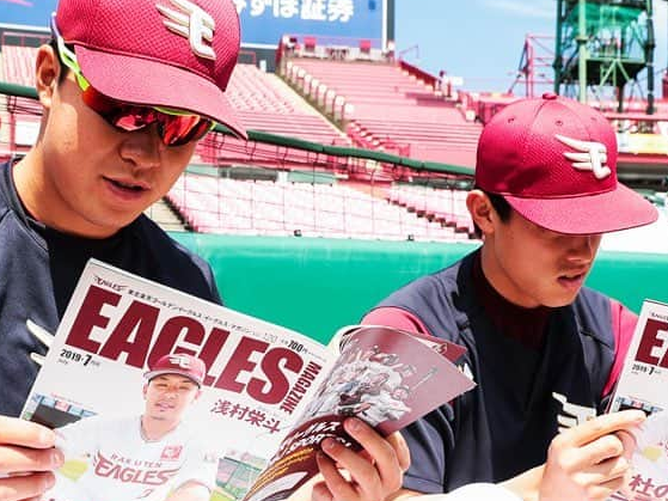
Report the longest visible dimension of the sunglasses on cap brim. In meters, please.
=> 0.16m
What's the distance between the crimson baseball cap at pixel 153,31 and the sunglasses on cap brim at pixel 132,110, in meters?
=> 0.09m
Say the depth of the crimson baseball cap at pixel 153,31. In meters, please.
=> 1.72m
